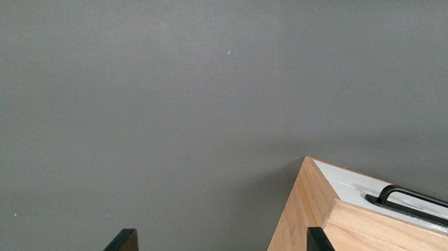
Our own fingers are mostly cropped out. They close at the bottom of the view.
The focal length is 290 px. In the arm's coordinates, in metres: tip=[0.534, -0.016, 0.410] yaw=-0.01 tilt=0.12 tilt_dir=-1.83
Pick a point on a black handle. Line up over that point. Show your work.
Black handle: at (381, 201)
Going straight down, the gripper lands at: (242, 126)
Offset right in the image ≈ 0.211 m
Offset up in the image ≈ -0.090 m
Image right, in the arm's axes = (cos(yaw), sin(yaw)) = (cos(-0.01), sin(-0.01)) = (1.000, -0.010)
Image up, in the arm's axes = (-sin(yaw), cos(yaw)) = (0.010, 1.000)
Move = offset right × image right + offset up × image up = 0.211 × (1.000, -0.010) + (-0.090) × (0.010, 1.000) = (0.210, -0.092) m
New position = tip + move = (0.534, -0.016) + (0.210, -0.092) = (0.744, -0.108) m
Length of the move = √(0.210² + (-0.092)²) = 0.229 m
Already lined up (within 0.02 m)? 0.229 ≥ 0.02, so no
